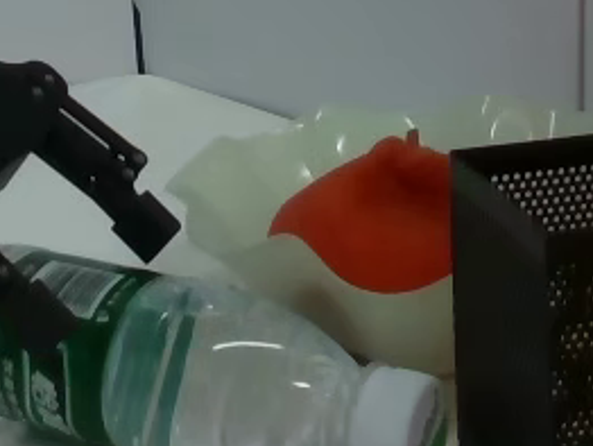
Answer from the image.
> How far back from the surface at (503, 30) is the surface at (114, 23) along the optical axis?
Subtracting the depth of the surface at (503, 30) from that of the surface at (114, 23) gives 11.1 inches.
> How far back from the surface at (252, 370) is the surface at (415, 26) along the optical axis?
Subtracting the depth of the surface at (252, 370) from that of the surface at (415, 26) gives 12.4 inches.
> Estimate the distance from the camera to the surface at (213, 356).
In this image, the depth of the surface at (213, 356) is roughly 16.3 inches.
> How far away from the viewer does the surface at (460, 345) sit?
From the lens, the surface at (460, 345) is about 15.9 inches away.
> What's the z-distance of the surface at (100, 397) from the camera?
From where the picture was taken, the surface at (100, 397) is about 16.8 inches away.
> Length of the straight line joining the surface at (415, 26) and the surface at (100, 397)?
Between the surface at (415, 26) and the surface at (100, 397), the distance is 14.2 inches.
